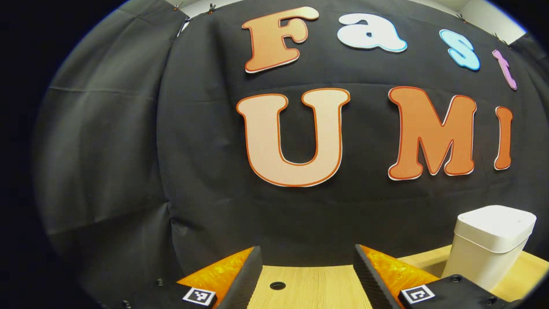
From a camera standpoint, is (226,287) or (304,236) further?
(304,236)

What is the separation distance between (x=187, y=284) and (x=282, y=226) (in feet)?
1.686

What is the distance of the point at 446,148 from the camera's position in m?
0.374

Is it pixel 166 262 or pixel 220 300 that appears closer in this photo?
pixel 220 300

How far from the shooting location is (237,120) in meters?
0.567

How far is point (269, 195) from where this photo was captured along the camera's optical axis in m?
0.553

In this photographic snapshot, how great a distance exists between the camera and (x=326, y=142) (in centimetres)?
48.8

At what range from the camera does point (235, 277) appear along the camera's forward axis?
92 millimetres

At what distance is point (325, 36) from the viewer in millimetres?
472

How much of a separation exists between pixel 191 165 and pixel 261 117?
0.262m

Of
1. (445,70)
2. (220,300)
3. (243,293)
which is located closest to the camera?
(220,300)

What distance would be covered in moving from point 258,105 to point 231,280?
0.512 metres

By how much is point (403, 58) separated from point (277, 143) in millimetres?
506

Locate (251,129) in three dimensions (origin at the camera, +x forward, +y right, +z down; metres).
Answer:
(0.543, -0.068, -0.085)

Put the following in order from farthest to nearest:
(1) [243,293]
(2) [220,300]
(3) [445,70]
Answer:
(3) [445,70]
(1) [243,293]
(2) [220,300]

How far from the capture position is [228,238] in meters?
0.550

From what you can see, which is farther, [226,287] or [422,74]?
[422,74]

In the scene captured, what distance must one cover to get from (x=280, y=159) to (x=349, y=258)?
458 mm

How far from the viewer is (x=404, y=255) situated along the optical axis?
462 mm

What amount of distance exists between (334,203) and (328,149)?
185mm

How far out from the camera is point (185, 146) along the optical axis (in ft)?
1.710

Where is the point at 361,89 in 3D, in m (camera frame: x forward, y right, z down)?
(0.448, 0.232, -0.212)

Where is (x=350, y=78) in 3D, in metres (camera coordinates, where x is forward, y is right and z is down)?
(0.456, 0.203, -0.253)
